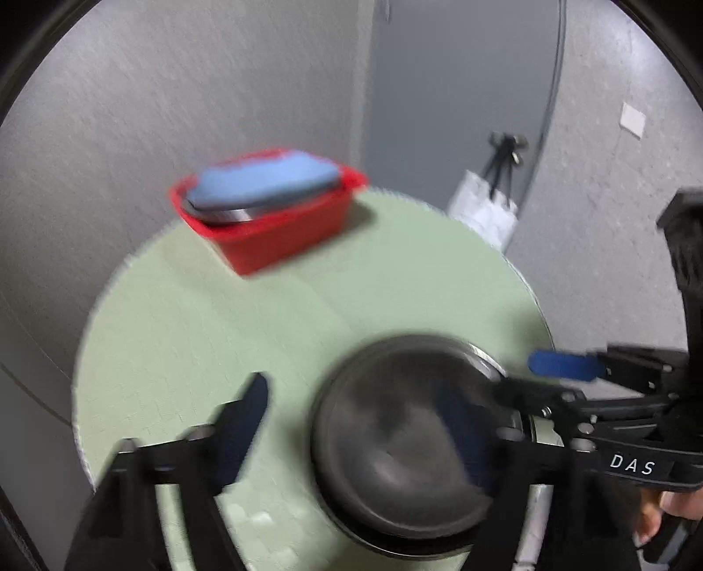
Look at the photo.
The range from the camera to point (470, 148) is 882 mm.
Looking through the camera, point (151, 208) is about 746 mm away.
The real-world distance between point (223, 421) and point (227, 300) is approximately 226 mm.
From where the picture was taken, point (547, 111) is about 575 mm away.
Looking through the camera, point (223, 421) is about 73 mm away.
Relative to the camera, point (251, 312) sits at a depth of 270 mm.
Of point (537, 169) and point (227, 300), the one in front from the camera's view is point (227, 300).
